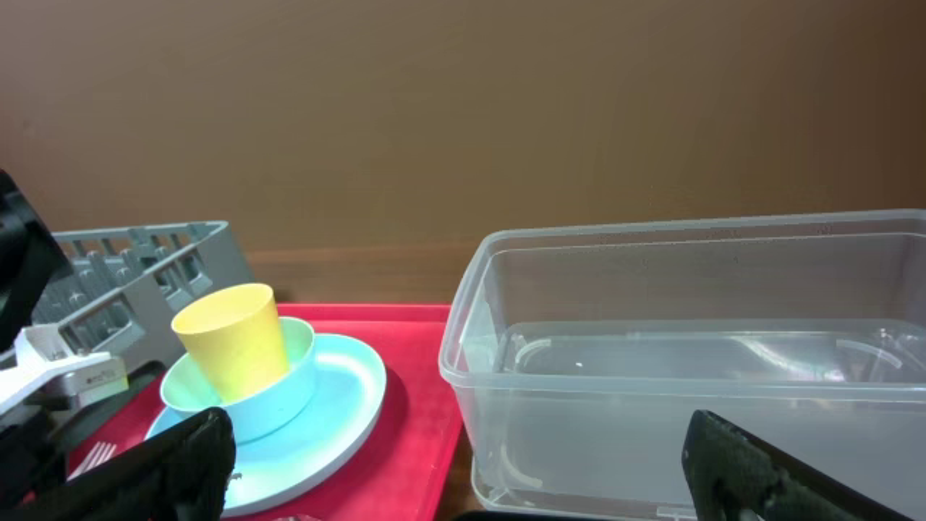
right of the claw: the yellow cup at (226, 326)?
no

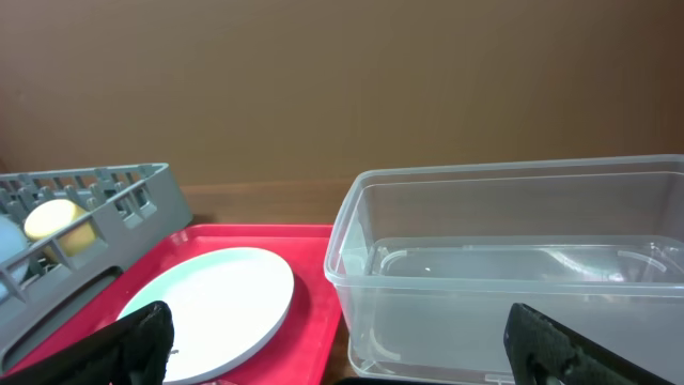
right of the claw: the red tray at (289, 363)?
no

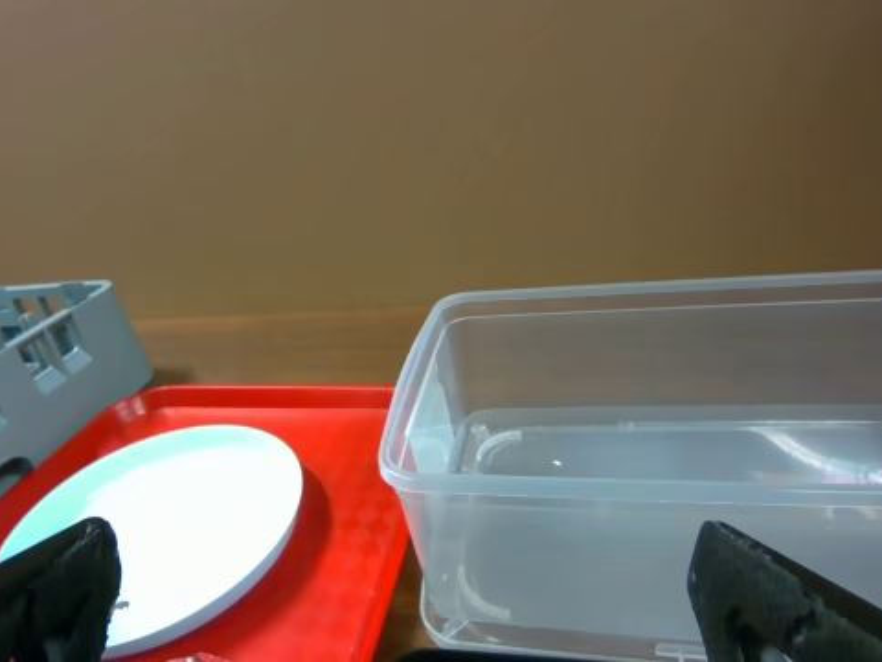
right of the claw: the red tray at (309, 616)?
no

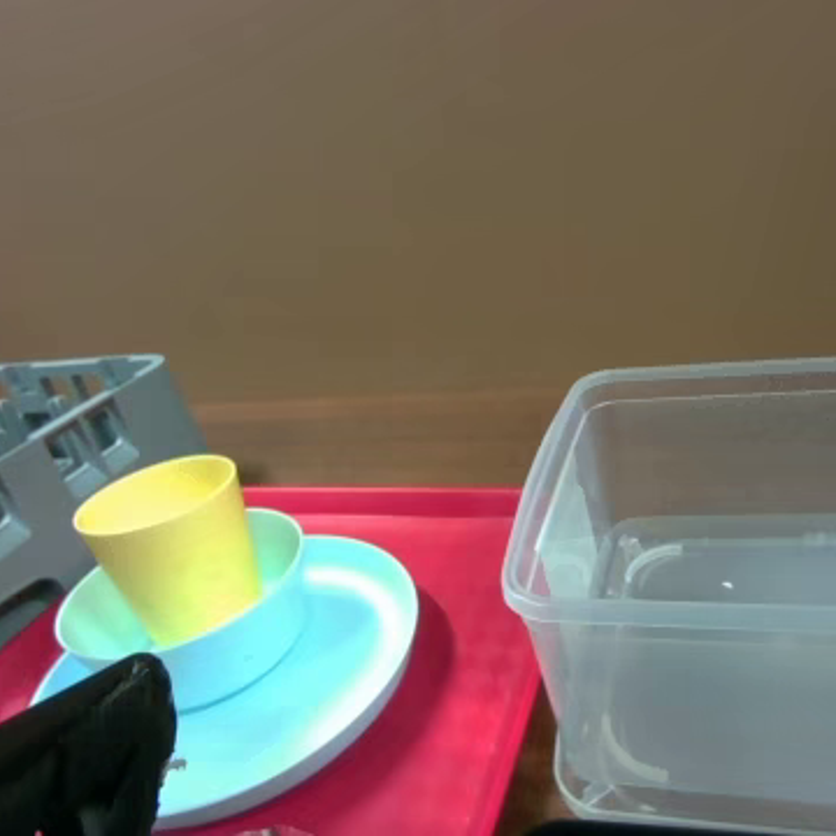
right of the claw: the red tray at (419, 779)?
no

